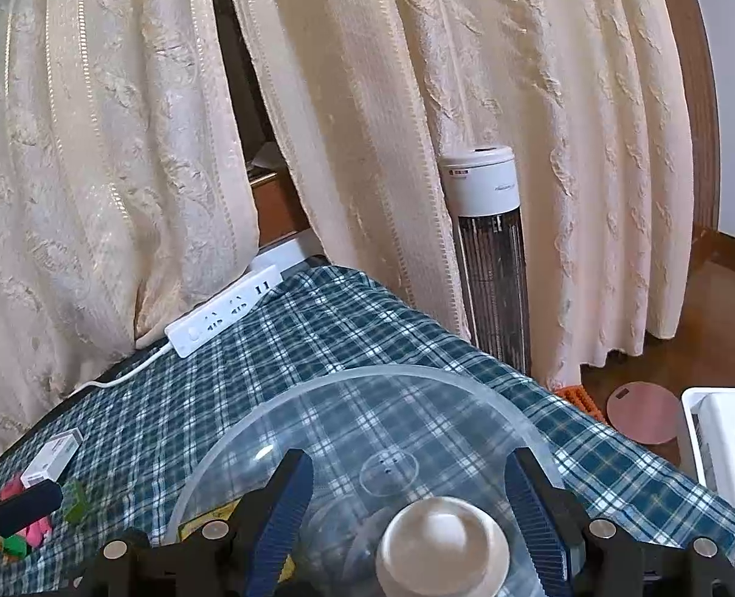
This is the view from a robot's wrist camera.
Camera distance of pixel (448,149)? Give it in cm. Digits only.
56.5

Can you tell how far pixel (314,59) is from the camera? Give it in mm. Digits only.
479

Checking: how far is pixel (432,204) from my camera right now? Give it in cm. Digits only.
50.7

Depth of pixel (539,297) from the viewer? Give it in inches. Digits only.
32.4

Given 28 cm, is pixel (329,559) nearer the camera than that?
yes

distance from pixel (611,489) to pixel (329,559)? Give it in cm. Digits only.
15.9

